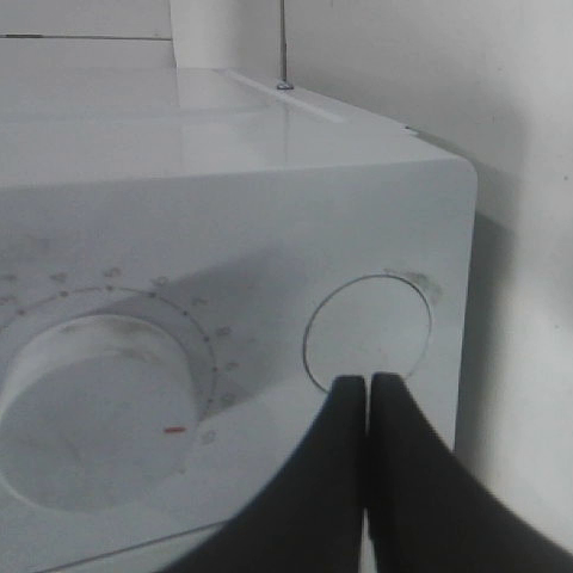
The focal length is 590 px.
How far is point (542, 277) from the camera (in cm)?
16.0
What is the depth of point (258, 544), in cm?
6.4
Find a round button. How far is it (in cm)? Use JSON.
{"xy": [94, 423], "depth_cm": 11.7}
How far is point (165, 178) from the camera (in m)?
0.12
